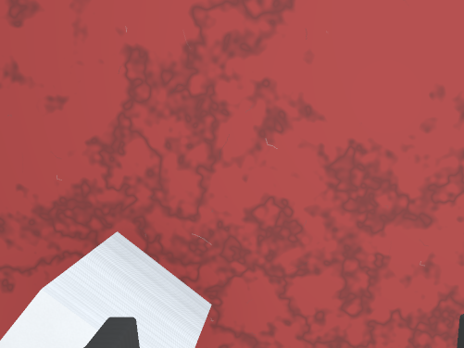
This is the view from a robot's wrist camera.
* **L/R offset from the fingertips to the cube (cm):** left 7.6
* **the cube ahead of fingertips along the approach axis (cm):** 2.3
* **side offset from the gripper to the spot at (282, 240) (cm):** left 0.6
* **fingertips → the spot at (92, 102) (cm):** 13.9
